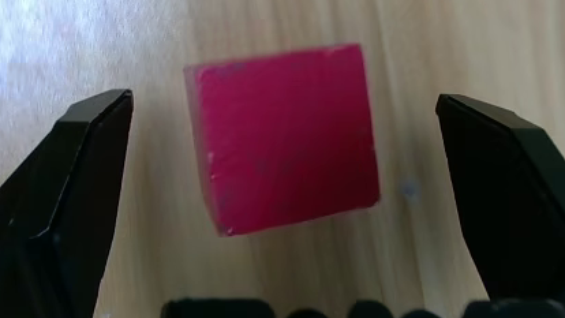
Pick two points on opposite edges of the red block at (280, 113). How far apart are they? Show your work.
True size: about 3.8 cm
Edge pixels: (272, 55), (296, 222)
Size in the image = sqrt((296 - 272)^2 + (222 - 55)^2) = 169 px
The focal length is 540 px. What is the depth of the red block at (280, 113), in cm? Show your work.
Distance from the camera = focal length * true size / size in the image = 540 * 3.8 / 169 = 12.1 cm
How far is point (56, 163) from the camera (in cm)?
9.2
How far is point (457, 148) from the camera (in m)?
0.12
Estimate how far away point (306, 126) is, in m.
0.12
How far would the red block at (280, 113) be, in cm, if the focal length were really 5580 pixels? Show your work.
Distance from the camera = focal length * true size / size in the image = 5580 * 3.8 / 169 = 125.5 cm
